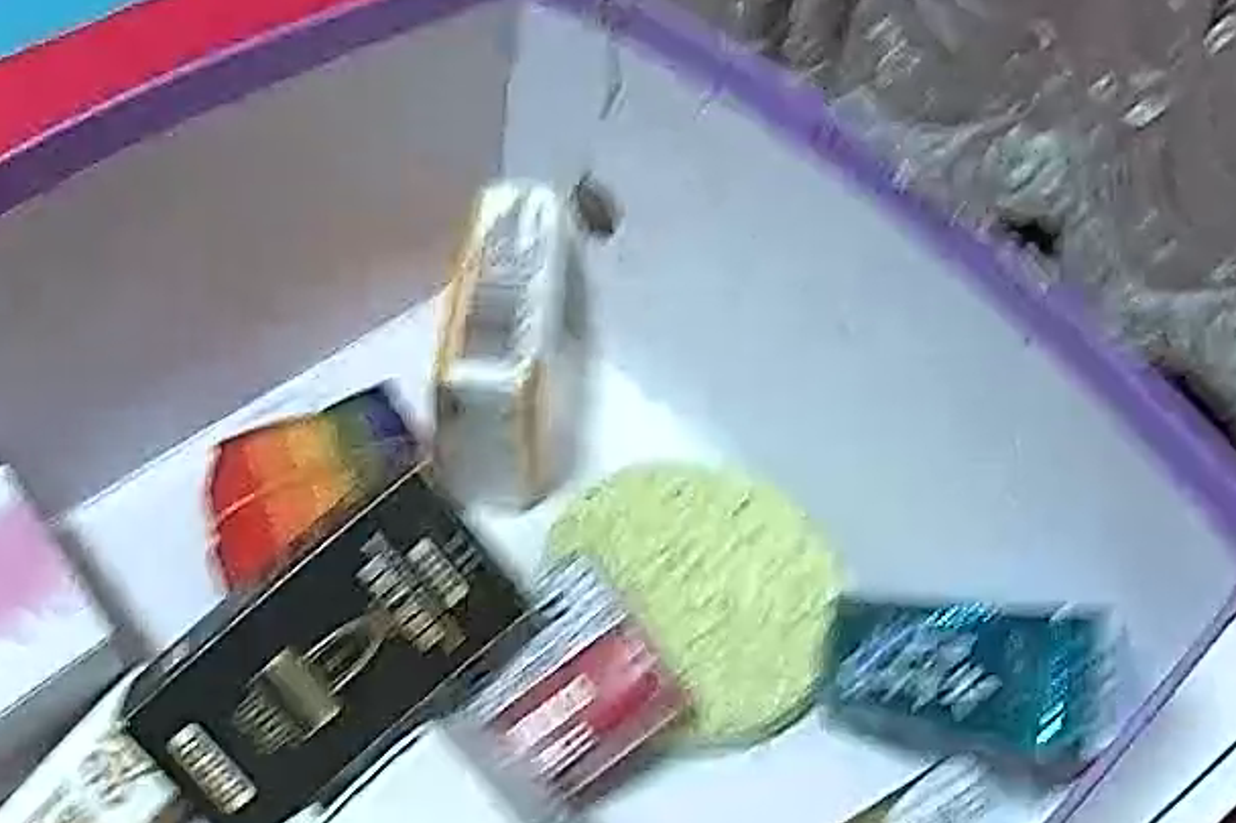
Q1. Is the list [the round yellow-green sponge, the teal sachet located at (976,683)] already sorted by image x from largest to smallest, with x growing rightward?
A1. no

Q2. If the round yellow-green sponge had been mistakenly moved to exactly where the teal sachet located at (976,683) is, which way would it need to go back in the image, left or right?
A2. left

